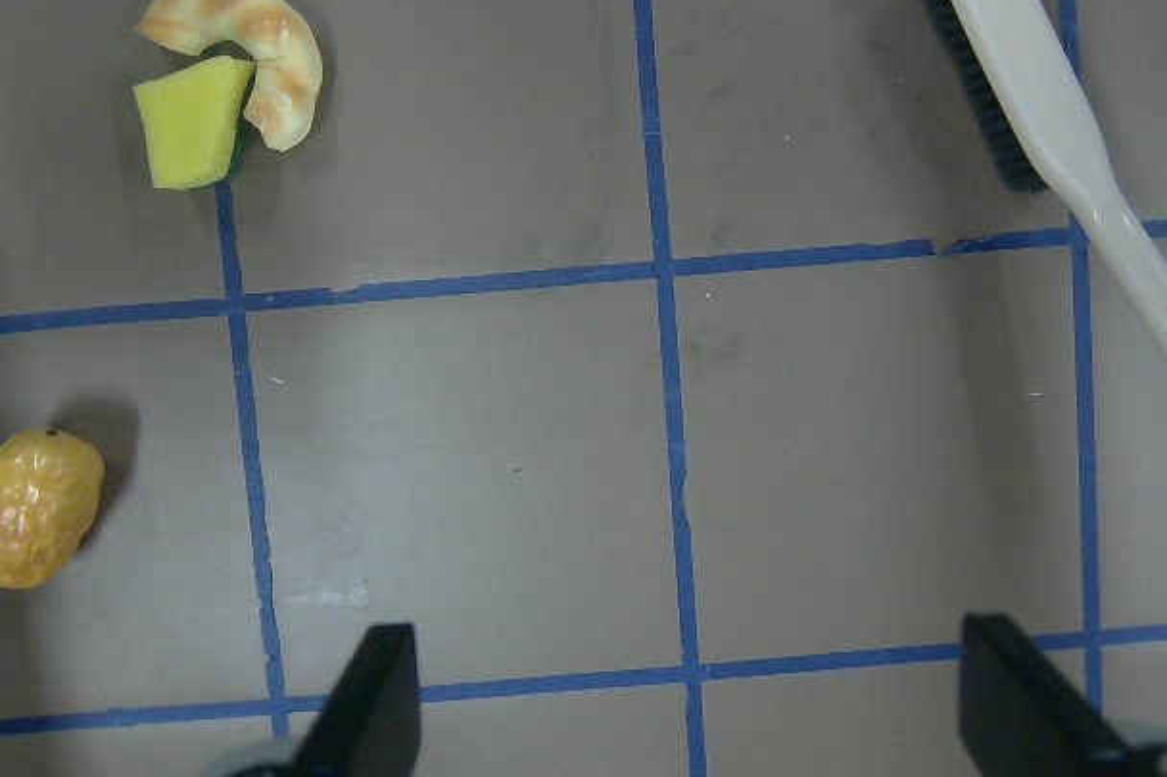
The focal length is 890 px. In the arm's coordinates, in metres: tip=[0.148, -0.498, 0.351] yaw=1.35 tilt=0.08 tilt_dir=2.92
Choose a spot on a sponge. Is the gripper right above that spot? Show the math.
Sponge: at (194, 125)
Spot straight below the gripper: (642, 409)
Error right in the picture ≈ -0.238 m
Error up in the picture ≈ 0.160 m
Picture right, in the arm's axes = (cos(yaw), sin(yaw)) = (cos(1.35), sin(1.35)) = (0.219, 0.976)
Picture up, in the arm's axes = (-sin(yaw), cos(yaw)) = (-0.976, 0.219)
Move = error right · picture right + error up · picture up = -0.238 · (0.219, 0.976) + 0.160 · (-0.976, 0.219) = (-0.208, -0.197) m
New position = tip + move = (0.148, -0.498) + (-0.208, -0.197) = (-0.060, -0.695) m
Distance to move = √((-0.208)² + (-0.197)²) = 0.286 m
Lined up (within 0.02 m)? 0.286 ≥ 0.02, so no
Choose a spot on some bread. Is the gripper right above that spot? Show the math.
Bread: at (260, 39)
Spot straight below the gripper: (642, 409)
Error right in the picture ≈ -0.201 m
Error up in the picture ≈ 0.205 m
Picture right, in the arm's axes = (cos(yaw), sin(yaw)) = (cos(1.35), sin(1.35)) = (0.219, 0.976)
Picture up, in the arm's axes = (-sin(yaw), cos(yaw)) = (-0.976, 0.219)
Move = error right · picture right + error up · picture up = -0.201 · (0.219, 0.976) + 0.205 · (-0.976, 0.219) = (-0.244, -0.151) m
New position = tip + move = (0.148, -0.498) + (-0.244, -0.151) = (-0.096, -0.649) m
Distance to move = √((-0.244)² + (-0.151)²) = 0.287 m
Lined up (within 0.02 m)? 0.287 ≥ 0.02, so no
